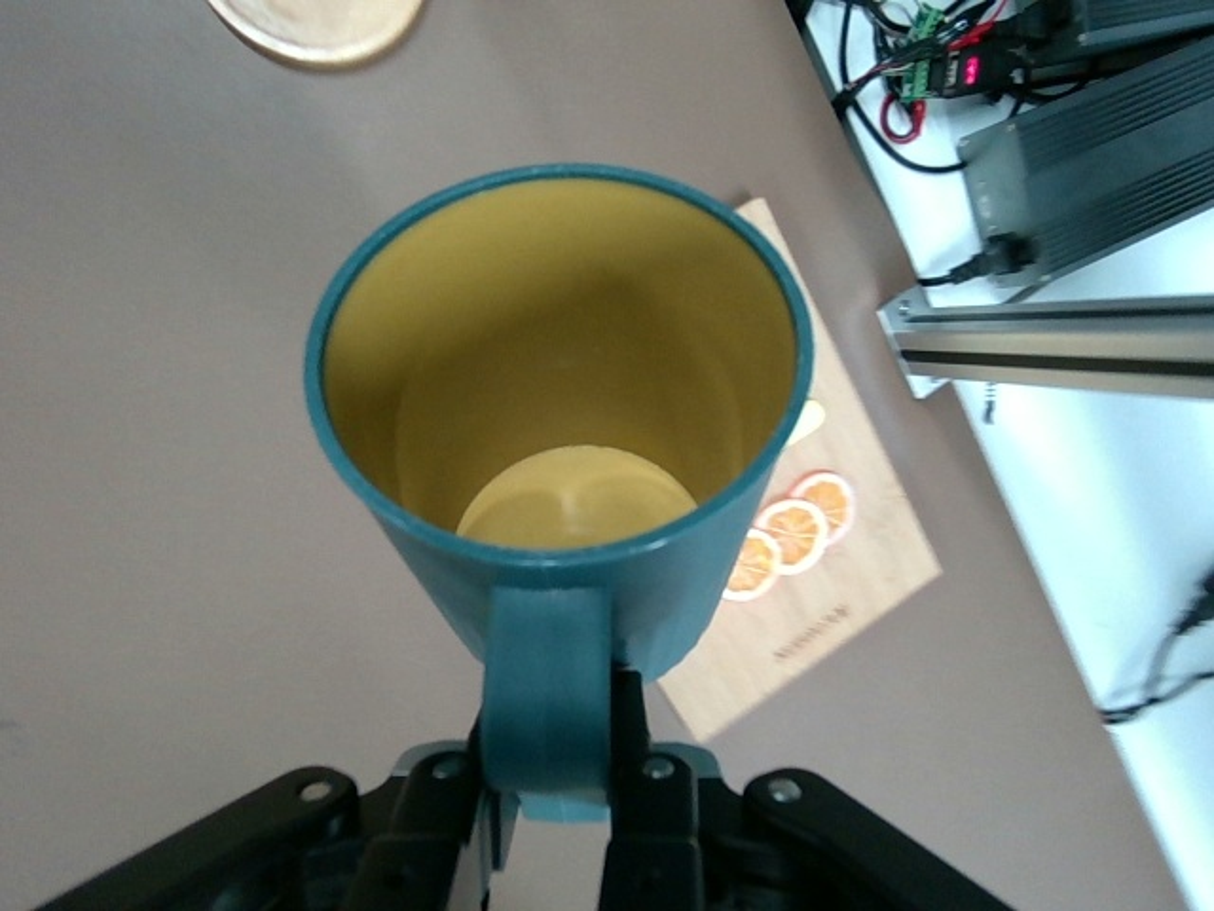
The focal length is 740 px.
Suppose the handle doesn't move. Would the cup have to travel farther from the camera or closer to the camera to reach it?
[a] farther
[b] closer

b

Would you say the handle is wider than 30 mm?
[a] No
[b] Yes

a

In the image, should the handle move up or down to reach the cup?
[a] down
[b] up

b

